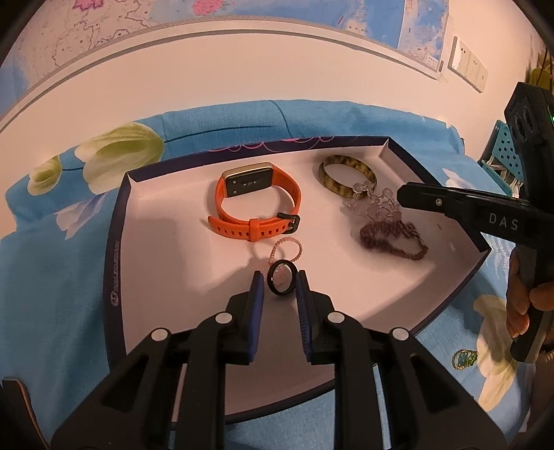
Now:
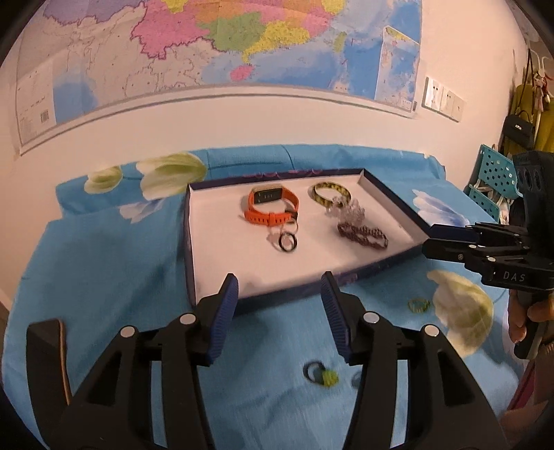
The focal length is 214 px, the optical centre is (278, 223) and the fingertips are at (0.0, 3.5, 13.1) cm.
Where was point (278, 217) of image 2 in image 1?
[266, 227]
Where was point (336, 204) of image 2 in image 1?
[358, 194]
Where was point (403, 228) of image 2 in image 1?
[444, 230]
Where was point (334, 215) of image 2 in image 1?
[356, 212]
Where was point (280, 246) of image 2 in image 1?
[270, 287]
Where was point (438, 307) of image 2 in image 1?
[481, 352]
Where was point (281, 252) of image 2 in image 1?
[272, 296]
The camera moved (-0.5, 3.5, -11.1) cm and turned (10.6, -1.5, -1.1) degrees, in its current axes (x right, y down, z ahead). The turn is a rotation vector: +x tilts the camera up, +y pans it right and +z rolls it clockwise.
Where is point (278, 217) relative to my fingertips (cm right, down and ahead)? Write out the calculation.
Match in image 1: (266, 227)
Lens distortion: small
Corrected for the turn = (266, 227) rotated by (-10.6, 1.5, 1.1) degrees = (271, 267)
Disparity in y = 267 − 217 = 50 px
Pixels from centre = 267 − 223 = 44 px
Depth = (focal length × move down − pixels from centre × move ahead) / disparity = (214 × 3.5 − 44 × (-11.1)) / 50 = (749 − (-488.4)) / 50 = 1237.4 / 50 = 24.7 cm
Right of the camera = (x − centre x) × depth / focal length = (278 − 278) × 24.7 / 214 = 0.0 cm
Down from the camera = (y − centre y) × depth / focal length = (217 − 223) × 24.7 / 214 = -0.7 cm
Offset = (right, down, depth) − fingertips = (0.0, -0.7, 24.7) − (0.0, 3.5, 13.1) = (0.0, -4.2, 11.6) cm
Would the fingertips close on that exact spot? no
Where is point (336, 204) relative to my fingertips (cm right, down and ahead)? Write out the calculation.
Match in image 1: (358, 194)
Lens distortion: small
Corrected for the turn = (358, 194) rotated by (-10.6, 1.5, 1.1) degrees = (364, 235)
Disparity in y = 235 − 204 = 31 px
Pixels from centre = 235 − 223 = 12 px
Depth = (focal length × move down − pixels from centre × move ahead) / disparity = (214 × 3.5 − 12 × (-11.1)) / 31 = (749 − (-133.2)) / 31 = 882.2 / 31 = 28.5 cm
Right of the camera ≈ 8.0 cm
Down from the camera ≈ -2.6 cm
Offset = (right, down, depth) − fingertips = (8.0, -2.6, 28.5) − (0.0, 3.5, 13.1) = (8.0, -6.1, 15.4) cm
Would the fingertips close on that exact spot? no
